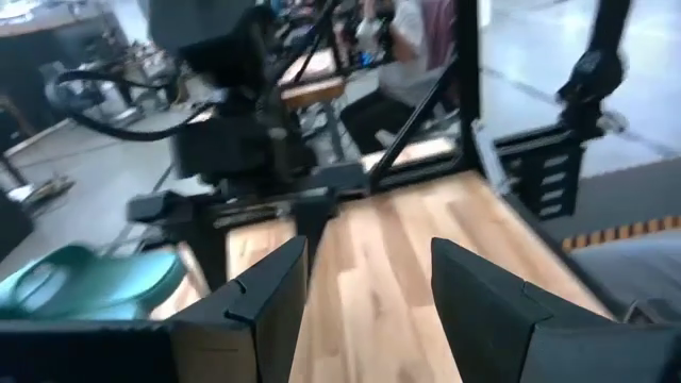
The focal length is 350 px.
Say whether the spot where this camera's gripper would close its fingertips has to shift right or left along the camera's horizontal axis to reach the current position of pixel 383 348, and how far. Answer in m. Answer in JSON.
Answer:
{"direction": "right", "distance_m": 0.043}

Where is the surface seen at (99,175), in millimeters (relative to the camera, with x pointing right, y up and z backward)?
(-2775, 224, -3895)

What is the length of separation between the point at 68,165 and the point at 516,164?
532.8 centimetres

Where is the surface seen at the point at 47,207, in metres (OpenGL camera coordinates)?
(-3.013, -0.137, -3.477)

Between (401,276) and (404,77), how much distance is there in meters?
1.412

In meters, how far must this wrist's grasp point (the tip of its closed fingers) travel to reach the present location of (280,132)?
0.162

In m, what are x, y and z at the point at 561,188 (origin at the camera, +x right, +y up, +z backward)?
(0.490, 0.013, -0.768)

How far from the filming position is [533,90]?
322.5 centimetres

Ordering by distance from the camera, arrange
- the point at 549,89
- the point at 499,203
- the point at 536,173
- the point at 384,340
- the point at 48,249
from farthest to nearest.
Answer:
the point at 549,89 > the point at 48,249 > the point at 536,173 > the point at 499,203 > the point at 384,340

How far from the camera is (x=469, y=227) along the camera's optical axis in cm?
60.0

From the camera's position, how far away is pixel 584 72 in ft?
2.216

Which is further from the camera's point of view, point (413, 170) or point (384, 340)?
point (413, 170)

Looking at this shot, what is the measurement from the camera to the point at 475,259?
0.287 ft

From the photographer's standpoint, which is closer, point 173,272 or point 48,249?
point 173,272

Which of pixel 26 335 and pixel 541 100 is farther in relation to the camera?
pixel 541 100

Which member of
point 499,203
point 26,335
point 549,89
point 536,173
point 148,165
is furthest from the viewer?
point 148,165

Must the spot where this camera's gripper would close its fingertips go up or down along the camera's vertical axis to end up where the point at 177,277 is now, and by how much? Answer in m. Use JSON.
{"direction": "down", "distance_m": 0.075}

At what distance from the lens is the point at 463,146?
2.353ft

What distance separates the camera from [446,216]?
0.640m

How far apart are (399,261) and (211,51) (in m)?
0.445

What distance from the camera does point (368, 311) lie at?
1.639 feet

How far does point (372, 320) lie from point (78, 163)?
5.265 metres

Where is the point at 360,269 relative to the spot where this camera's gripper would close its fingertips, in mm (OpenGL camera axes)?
(19, -106, -465)

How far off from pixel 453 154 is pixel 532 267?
13.42 inches

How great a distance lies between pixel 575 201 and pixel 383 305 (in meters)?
0.570

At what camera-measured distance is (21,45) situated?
168.48 inches

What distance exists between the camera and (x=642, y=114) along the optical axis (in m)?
2.497
